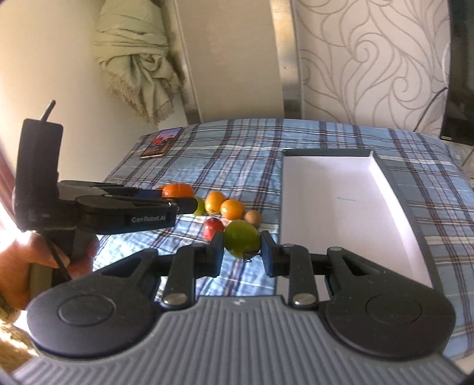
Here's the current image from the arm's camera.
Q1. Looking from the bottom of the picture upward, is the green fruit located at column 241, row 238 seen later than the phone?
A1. no

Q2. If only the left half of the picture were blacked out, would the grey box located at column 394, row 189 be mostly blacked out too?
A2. no

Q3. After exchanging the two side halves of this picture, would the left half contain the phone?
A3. no

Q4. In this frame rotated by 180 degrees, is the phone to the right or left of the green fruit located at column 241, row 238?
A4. right

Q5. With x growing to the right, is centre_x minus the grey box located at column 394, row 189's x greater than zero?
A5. no

